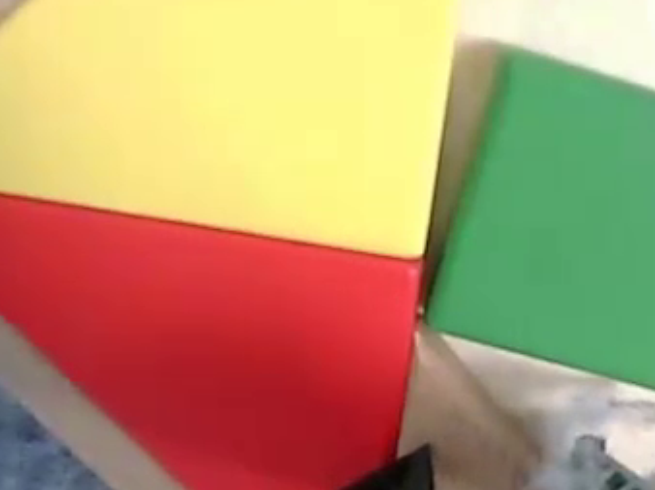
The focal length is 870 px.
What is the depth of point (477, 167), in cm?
10.1
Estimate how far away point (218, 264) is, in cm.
10.7
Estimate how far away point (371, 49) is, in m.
0.09
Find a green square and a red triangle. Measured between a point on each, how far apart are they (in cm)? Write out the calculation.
Green square: pixel (619, 196), depth: about 10.1 cm
Red triangle: pixel (249, 355), depth: about 11.3 cm
Gap in the image plane: about 4.9 cm
Depth gap = 11.3 - 10.1 = 1.2 cm
Distance = sqrt(gap in the image plane^2 + depth gap^2) = sqrt(4.9^2 + 1.2^2) = 5.0 cm
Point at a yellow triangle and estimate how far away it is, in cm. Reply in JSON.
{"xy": [231, 64], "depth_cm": 9.6}
